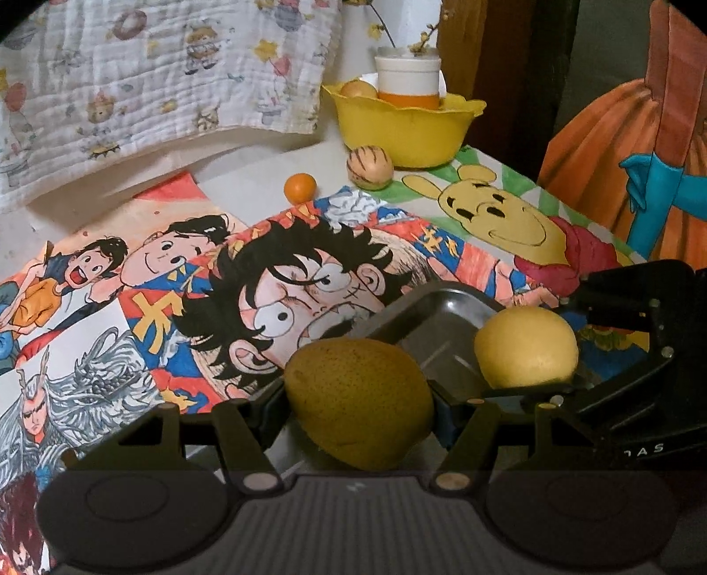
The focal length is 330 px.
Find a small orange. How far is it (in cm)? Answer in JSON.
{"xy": [301, 188], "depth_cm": 31.7}
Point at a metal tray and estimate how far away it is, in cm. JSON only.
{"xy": [446, 310], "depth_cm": 23.5}
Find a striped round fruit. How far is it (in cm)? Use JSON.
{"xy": [369, 168], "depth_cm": 33.4}
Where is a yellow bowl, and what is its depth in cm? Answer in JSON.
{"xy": [402, 128], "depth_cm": 34.0}
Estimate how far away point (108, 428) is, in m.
0.151
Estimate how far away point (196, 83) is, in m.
0.264
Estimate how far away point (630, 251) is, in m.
0.328
